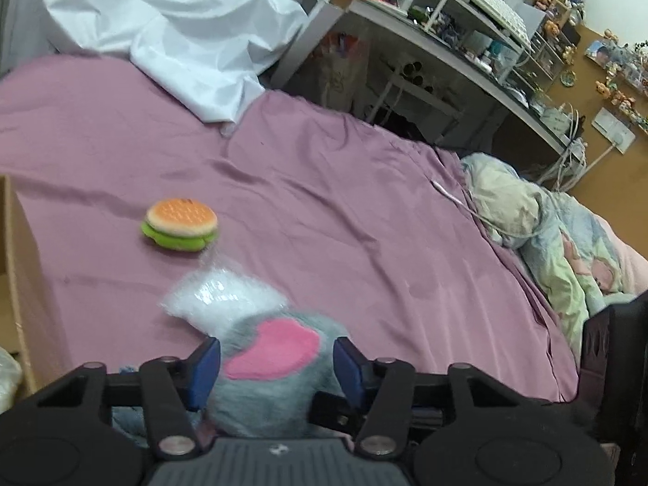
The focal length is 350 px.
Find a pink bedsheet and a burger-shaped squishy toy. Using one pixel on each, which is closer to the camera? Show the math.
Pink bedsheet: pixel (329, 207), depth: about 38.2 cm
Burger-shaped squishy toy: pixel (180, 223), depth: about 26.4 cm
Depths: 26.4 < 38.2
Closer to the camera: burger-shaped squishy toy
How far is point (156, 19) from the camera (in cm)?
50.0
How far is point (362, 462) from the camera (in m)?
0.054
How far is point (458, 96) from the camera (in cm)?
97.8
